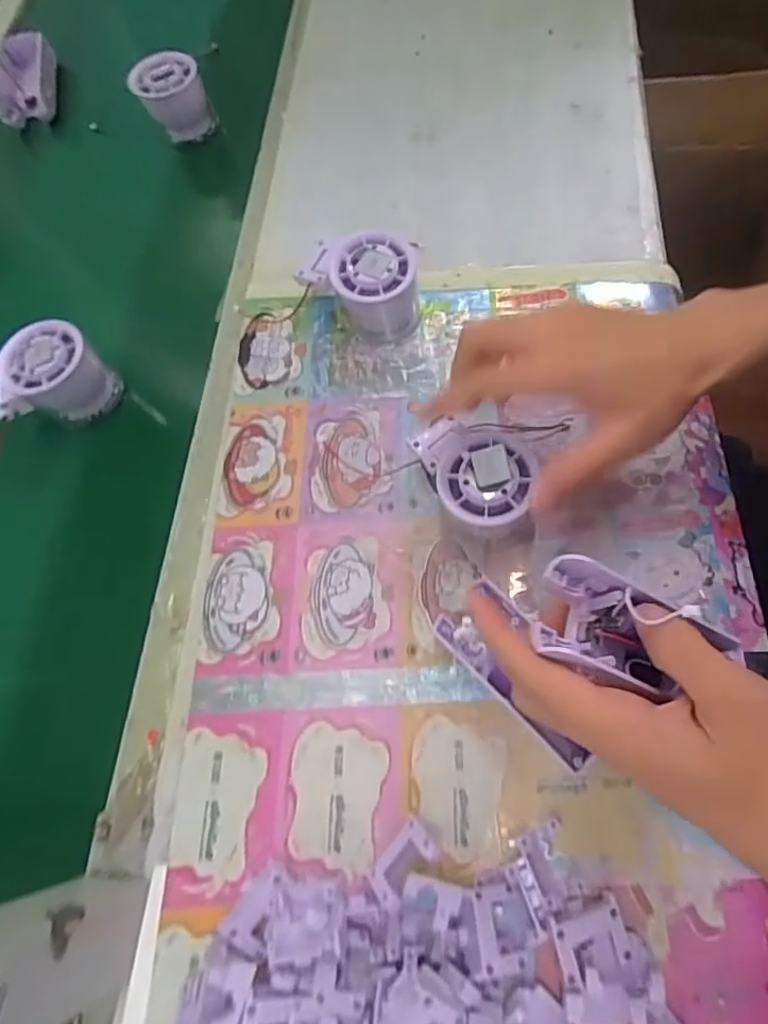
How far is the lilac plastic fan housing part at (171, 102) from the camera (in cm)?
56.2
